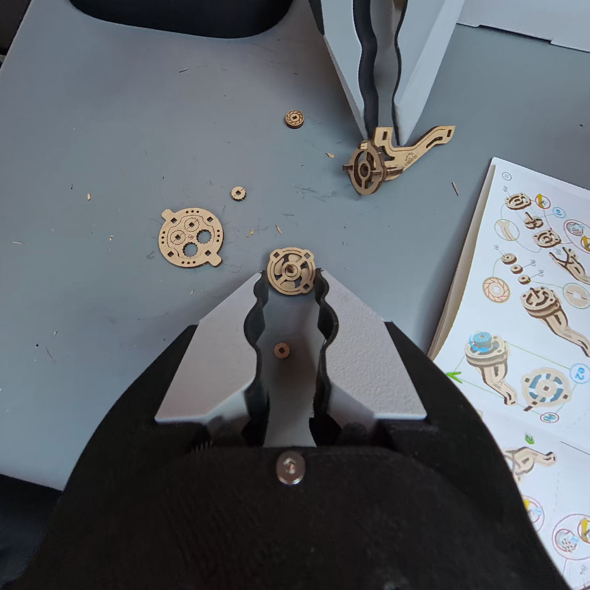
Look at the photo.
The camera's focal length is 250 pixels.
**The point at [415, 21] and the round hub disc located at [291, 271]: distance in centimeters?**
Around 13.0 cm

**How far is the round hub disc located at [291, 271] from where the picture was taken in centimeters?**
Around 15.0 cm

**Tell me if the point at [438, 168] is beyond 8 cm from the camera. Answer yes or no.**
Yes

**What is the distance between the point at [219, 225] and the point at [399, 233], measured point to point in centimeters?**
Around 11.7 cm

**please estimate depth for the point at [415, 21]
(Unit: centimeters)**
Around 11.3 cm

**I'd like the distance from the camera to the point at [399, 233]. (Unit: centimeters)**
Around 16.1 cm

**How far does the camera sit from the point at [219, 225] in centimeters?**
Around 16.0 cm

